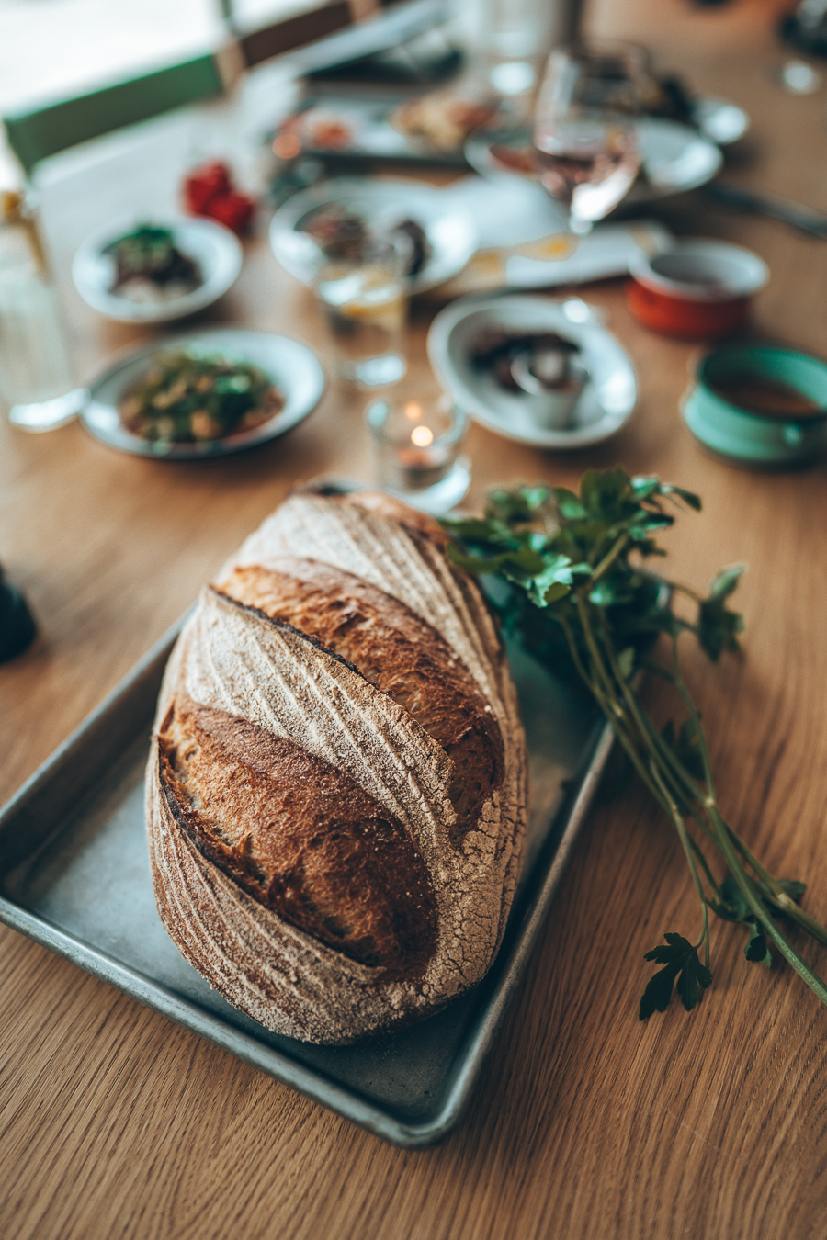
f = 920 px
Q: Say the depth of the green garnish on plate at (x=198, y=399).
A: From the viewpoint of this photo, the green garnish on plate at (x=198, y=399) is 66.2 centimetres away.
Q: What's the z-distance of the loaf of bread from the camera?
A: The range from the camera to the loaf of bread is 40.9 centimetres.
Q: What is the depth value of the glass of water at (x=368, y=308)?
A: From the viewpoint of this photo, the glass of water at (x=368, y=308) is 70.9 centimetres away.
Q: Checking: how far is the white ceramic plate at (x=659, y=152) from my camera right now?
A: From where the picture was taken, the white ceramic plate at (x=659, y=152) is about 94.8 centimetres away.
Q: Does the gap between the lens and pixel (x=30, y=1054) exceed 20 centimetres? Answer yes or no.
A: yes
